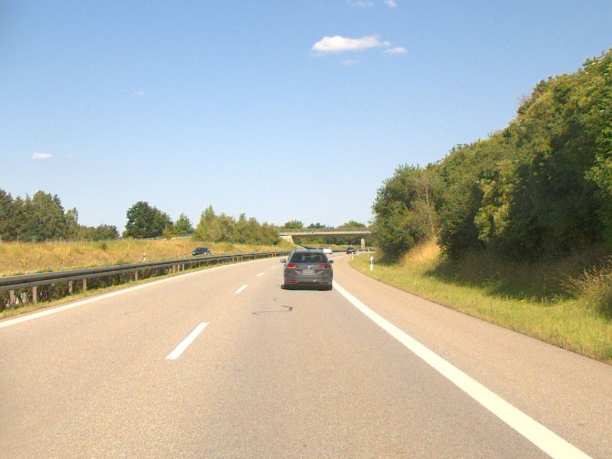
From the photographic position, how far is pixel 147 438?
7316mm

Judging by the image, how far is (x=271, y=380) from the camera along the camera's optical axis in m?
10.5

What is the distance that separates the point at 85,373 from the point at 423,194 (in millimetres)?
66679

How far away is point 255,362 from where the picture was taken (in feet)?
39.9

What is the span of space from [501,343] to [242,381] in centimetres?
623

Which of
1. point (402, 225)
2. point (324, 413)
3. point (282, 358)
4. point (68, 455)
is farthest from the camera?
point (402, 225)

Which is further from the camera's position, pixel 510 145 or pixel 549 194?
pixel 510 145

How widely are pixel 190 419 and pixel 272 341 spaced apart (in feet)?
22.1

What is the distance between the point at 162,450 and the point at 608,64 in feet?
68.3

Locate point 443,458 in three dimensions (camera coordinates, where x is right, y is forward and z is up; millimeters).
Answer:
(1003, 6716, -1588)

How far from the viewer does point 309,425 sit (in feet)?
25.9

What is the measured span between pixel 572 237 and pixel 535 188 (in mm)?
2087

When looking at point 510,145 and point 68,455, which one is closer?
point 68,455

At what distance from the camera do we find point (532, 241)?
35.0 metres

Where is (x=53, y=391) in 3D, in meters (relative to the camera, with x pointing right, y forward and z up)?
(-2.57, 9.35, -1.58)

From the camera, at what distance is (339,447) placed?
7.03 m

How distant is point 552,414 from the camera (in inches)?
343

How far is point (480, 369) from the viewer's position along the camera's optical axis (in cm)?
1181

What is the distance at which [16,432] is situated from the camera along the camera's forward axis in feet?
24.1

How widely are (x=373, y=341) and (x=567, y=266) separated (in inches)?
598

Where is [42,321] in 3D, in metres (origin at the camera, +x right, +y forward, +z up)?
(-5.10, 17.74, -1.70)

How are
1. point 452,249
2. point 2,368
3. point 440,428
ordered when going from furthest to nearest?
1. point 452,249
2. point 2,368
3. point 440,428

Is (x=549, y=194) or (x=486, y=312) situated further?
(x=549, y=194)
